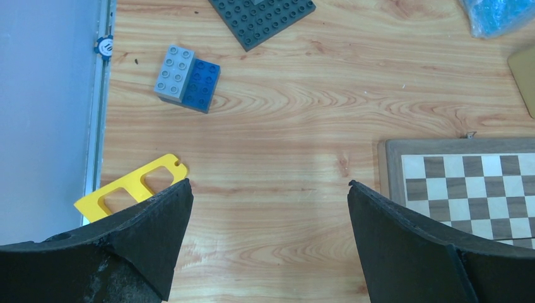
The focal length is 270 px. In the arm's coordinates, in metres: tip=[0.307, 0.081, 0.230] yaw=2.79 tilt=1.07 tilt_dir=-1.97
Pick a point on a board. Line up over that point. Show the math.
Board: pixel (467, 177)
Where the gripper would land: (254, 195)
Gap right in the picture ≈ 0.300 m
Gap up in the picture ≈ 0.030 m
Picture right, in the arm's axes = (cos(yaw), sin(yaw)) = (cos(2.79), sin(2.79)) = (-0.939, 0.344)
Picture up, in the arm's axes = (-sin(yaw), cos(yaw)) = (-0.344, -0.939)
Move = gap right × picture right + gap up × picture up = 0.300 × (-0.939, 0.344) + 0.030 × (-0.344, -0.939) = (-0.292, 0.075) m
New position = tip + move = (0.307, 0.081) + (-0.292, 0.075) = (0.015, 0.156) m
Length of the move = √((-0.292)² + 0.075²) = 0.301 m
Lined up already (within 0.02 m)? 0.301 ≥ 0.02, so no
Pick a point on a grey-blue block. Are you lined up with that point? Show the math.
Grey-blue block: pixel (185, 79)
Where the gripper would land: (254, 195)
Gap right in the picture ≈ -0.091 m
Gap up in the picture ≈ 0.139 m
Picture right, in the arm's axes = (cos(yaw), sin(yaw)) = (cos(2.79), sin(2.79)) = (-0.939, 0.344)
Picture up, in the arm's axes = (-sin(yaw), cos(yaw)) = (-0.344, -0.939)
Move = gap right × picture right + gap up × picture up = -0.091 × (-0.939, 0.344) + 0.139 × (-0.344, -0.939) = (0.038, -0.162) m
New position = tip + move = (0.307, 0.081) + (0.038, -0.162) = (0.345, -0.081) m
Length of the move = √(0.038² + (-0.162)²) = 0.166 m
Lined up (within 0.02 m)? 0.166 ≥ 0.02, so no
